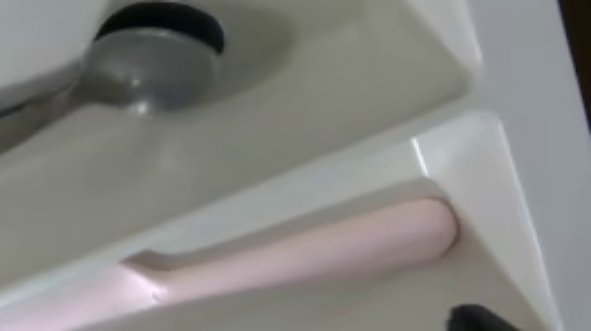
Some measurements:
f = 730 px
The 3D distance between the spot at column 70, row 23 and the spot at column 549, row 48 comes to 12.4 cm.
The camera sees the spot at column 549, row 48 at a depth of 17.8 cm.
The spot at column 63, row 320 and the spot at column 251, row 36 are 11.2 cm apart.
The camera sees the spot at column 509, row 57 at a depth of 17.7 cm.
